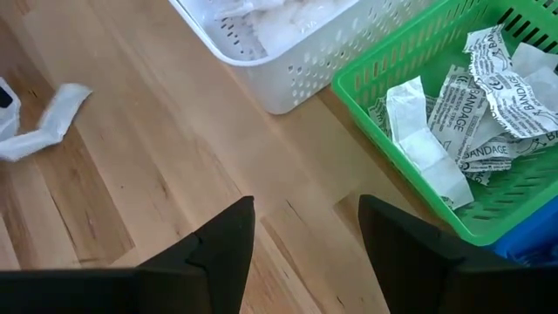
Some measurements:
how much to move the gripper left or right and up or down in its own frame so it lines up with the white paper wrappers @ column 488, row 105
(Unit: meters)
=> Right 0.110 m / up 0.026 m.
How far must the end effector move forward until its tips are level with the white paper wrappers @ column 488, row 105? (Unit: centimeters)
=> Approximately 7.1 cm.
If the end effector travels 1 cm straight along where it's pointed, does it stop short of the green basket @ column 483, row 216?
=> Yes.
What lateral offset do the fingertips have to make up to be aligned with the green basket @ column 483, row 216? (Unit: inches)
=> Right 3.6 in.
